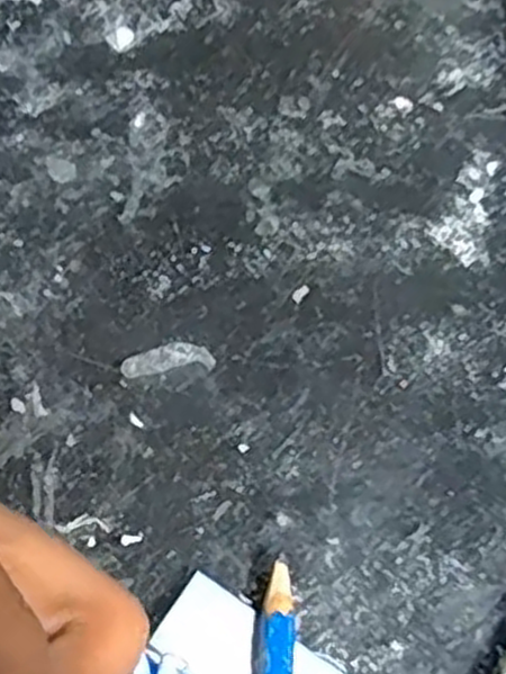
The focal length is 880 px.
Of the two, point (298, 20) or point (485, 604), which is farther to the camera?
point (298, 20)

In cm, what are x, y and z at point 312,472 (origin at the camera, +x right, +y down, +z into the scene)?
(1.4, 3.3, 21.6)

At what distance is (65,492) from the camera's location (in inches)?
7.94

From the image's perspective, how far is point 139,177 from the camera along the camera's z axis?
0.798 feet

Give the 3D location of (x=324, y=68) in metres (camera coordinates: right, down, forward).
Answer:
(0.019, -0.076, 0.271)

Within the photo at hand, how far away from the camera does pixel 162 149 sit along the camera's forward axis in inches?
9.80

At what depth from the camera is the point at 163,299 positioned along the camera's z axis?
22.9 centimetres

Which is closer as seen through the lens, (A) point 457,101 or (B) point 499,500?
(B) point 499,500

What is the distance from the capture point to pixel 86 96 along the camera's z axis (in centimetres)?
25.2

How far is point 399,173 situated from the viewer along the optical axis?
25.9cm

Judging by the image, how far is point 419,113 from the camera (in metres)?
0.27

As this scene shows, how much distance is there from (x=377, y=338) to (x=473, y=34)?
106 millimetres

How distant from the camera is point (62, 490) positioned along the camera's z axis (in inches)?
7.93

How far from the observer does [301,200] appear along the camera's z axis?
250 mm

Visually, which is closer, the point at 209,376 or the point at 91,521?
the point at 91,521

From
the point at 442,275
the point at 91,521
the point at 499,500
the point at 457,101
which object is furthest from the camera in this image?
the point at 457,101

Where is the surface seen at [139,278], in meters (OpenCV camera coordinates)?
(-0.030, -0.015, 0.231)

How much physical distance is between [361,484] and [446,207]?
8.4cm

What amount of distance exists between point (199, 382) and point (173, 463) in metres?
0.02

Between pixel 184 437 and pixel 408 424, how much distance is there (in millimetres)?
56

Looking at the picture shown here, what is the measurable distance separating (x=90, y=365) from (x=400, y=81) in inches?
4.97

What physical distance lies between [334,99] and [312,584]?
0.14 metres

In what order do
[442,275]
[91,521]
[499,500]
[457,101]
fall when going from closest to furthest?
[91,521] < [499,500] < [442,275] < [457,101]
